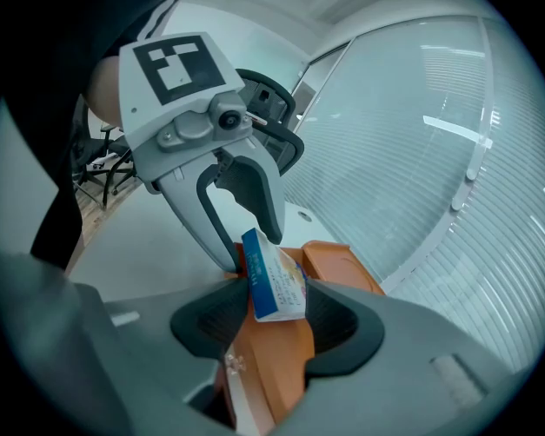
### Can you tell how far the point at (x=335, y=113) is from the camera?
0.640 m

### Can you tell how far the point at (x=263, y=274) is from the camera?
0.096 m

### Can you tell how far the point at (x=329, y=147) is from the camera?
0.644 m

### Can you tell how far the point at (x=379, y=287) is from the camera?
0.186 m

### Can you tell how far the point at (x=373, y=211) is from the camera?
0.420 m

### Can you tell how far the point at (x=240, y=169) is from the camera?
0.134 m

